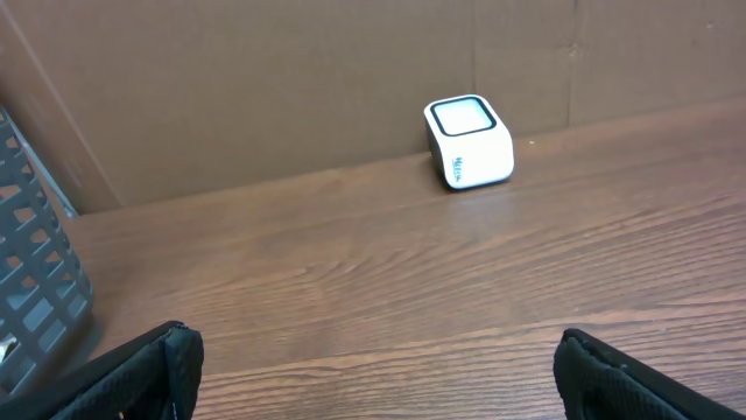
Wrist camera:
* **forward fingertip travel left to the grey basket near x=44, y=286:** 17 cm
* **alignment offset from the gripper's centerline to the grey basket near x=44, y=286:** left: 26 cm; down: 11 cm
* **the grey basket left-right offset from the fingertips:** left: 26 cm
